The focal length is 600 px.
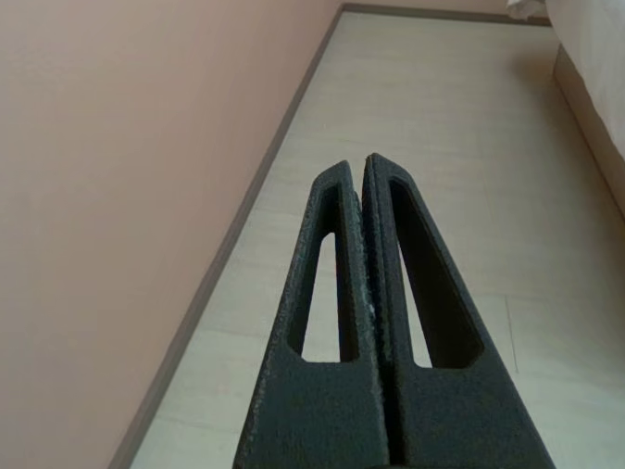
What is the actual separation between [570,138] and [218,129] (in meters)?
1.142

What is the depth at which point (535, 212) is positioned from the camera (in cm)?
142.6

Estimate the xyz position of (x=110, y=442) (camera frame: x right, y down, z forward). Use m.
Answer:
(-0.265, 0.272, 0.797)

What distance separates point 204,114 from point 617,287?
2.859 ft

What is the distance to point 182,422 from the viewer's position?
92.4 centimetres

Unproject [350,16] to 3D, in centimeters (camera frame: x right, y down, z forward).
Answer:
(17.5, -101.1, 274.1)

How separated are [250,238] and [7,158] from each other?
80.9 centimetres

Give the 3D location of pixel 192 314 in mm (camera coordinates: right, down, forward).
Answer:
(-211, 140, 1061)

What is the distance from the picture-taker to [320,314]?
1.070 meters

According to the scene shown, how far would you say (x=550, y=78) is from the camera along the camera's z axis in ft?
7.008

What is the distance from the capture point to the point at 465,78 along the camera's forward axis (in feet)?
7.019

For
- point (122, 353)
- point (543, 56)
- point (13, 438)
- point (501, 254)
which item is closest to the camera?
point (13, 438)

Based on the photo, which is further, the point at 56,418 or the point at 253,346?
the point at 253,346

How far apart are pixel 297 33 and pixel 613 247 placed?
102.2 centimetres

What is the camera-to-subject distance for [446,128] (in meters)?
1.789

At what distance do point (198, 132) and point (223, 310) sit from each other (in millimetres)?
335

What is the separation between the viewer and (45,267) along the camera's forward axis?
590 millimetres

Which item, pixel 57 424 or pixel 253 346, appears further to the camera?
pixel 253 346

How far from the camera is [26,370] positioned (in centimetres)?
58.1

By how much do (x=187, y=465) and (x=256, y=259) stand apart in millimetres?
471

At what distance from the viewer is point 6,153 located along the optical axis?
1.648 ft

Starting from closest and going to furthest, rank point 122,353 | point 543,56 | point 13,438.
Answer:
point 13,438 → point 122,353 → point 543,56

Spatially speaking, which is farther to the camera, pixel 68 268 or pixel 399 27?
pixel 399 27
